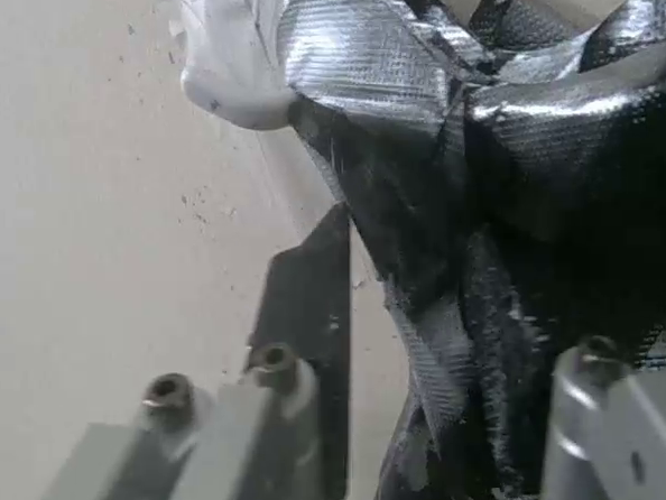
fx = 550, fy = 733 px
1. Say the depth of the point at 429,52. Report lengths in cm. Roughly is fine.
approximately 12 centimetres
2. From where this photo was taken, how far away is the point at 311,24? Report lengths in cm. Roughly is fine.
approximately 14 centimetres
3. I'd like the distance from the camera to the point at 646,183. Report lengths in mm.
approximately 93 millimetres
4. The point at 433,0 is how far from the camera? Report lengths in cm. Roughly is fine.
approximately 14 centimetres
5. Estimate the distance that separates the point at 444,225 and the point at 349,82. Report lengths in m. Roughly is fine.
approximately 0.03 metres
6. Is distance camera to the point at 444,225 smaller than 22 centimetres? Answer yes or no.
yes
